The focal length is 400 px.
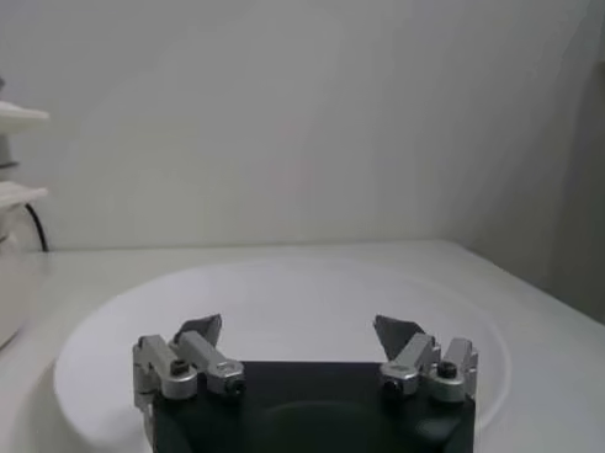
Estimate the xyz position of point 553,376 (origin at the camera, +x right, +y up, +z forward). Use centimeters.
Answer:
(18.0, -10.7, 29.6)

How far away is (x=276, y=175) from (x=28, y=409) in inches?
17.17

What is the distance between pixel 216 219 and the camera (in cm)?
62.1

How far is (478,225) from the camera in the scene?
67.3cm

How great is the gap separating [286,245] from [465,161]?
30.9 cm

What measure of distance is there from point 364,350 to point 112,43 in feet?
1.73

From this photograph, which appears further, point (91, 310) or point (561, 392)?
point (91, 310)

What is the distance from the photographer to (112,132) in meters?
0.57

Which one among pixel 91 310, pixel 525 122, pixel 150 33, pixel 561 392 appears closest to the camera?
pixel 561 392

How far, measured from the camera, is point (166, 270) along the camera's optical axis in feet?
1.71

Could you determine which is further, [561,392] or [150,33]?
[150,33]

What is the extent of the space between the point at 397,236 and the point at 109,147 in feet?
1.53

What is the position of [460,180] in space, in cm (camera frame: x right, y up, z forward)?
(24.8, 7.3, 65.0)

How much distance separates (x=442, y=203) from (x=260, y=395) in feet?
1.89

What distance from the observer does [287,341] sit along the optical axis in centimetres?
33.8

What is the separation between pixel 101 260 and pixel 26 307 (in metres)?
0.21

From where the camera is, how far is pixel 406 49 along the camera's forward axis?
1.941 ft

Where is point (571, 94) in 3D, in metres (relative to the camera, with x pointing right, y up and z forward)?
(0.409, 0.202, 0.634)

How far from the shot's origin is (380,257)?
0.58m

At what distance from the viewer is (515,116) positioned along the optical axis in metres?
0.63

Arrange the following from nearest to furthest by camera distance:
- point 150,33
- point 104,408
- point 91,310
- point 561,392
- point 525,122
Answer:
point 104,408
point 561,392
point 91,310
point 150,33
point 525,122

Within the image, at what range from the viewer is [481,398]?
236 millimetres
